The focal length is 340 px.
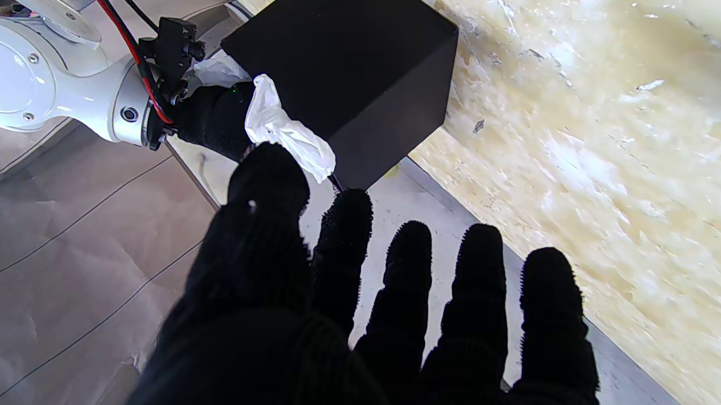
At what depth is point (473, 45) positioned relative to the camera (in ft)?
0.89

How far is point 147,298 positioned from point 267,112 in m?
0.48

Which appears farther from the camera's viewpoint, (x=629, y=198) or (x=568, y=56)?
(x=629, y=198)

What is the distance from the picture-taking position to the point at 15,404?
510 mm

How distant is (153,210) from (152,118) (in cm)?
44.6

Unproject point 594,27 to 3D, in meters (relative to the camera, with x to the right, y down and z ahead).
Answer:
(0.128, -0.096, 0.186)

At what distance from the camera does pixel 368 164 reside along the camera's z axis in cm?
34.3

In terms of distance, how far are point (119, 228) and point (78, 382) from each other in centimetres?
26.2

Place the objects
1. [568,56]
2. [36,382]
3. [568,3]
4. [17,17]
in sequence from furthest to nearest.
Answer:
[36,382]
[17,17]
[568,56]
[568,3]

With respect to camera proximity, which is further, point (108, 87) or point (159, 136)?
point (159, 136)

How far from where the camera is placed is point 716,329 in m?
0.28

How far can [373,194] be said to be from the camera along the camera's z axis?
0.64 meters

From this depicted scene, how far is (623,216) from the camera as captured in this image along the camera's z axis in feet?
0.90

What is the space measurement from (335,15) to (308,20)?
0.02m

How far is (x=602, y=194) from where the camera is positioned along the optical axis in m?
0.28

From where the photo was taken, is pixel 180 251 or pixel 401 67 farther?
pixel 180 251

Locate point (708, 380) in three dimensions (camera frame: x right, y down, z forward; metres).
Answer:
(0.348, 0.179, 0.336)

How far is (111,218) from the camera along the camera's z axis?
0.66 m

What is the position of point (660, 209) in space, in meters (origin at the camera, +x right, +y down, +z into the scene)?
(0.210, 0.005, 0.238)

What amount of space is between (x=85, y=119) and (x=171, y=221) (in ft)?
1.33

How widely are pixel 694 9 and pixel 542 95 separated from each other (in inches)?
4.24

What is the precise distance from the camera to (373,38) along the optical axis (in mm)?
277

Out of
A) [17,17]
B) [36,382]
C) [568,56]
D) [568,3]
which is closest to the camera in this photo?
[568,3]
